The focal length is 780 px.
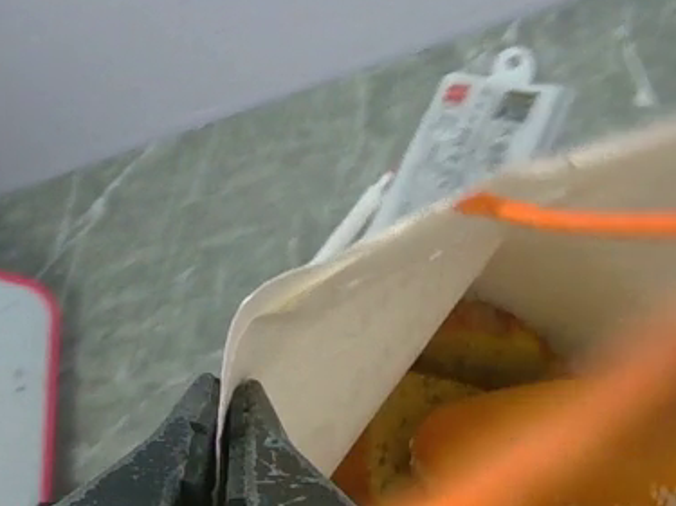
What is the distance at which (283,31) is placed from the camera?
0.517 metres

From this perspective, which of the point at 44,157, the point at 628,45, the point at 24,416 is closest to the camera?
the point at 24,416

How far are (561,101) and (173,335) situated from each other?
277mm

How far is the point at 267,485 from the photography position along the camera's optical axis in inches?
3.56

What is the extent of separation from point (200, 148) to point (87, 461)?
233mm

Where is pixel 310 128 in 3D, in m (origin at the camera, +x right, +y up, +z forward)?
(-0.020, 0.084, 0.537)

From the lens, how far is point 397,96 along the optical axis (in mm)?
527

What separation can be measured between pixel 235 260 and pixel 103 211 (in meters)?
0.126

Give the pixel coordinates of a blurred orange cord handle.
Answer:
(655, 348)

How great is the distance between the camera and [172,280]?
514 millimetres

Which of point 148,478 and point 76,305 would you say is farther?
point 76,305

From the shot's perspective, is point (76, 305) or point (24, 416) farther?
point (76, 305)

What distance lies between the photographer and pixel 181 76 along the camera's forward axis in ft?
1.764

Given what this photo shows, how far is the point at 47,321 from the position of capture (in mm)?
494

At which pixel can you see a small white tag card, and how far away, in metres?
(475, 132), 0.487 metres

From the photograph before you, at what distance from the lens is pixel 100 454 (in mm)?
468

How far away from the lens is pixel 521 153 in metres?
0.470

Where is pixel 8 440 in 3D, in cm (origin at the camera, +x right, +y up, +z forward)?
(-19.6, -11.1, 43.9)

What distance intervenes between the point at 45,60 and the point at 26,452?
257 millimetres
